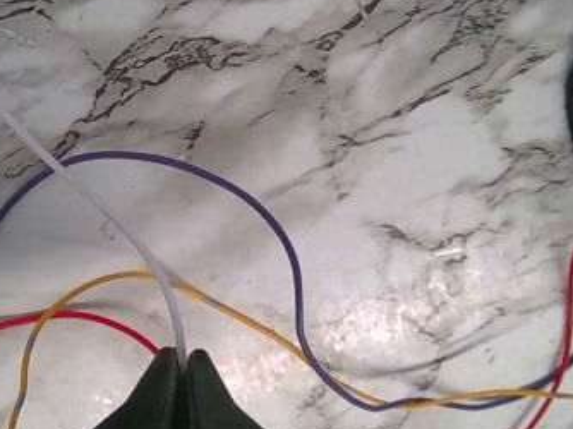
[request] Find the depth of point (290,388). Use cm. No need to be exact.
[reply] Approximately 20 cm.
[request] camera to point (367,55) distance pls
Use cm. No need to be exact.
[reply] The depth is 18 cm.
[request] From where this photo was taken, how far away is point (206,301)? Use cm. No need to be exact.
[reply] The camera is 18 cm from point (206,301).
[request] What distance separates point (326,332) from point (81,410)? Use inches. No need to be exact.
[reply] About 3 in apart.
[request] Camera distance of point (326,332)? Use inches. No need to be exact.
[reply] Looks like 8 in.
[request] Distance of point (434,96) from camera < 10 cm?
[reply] no
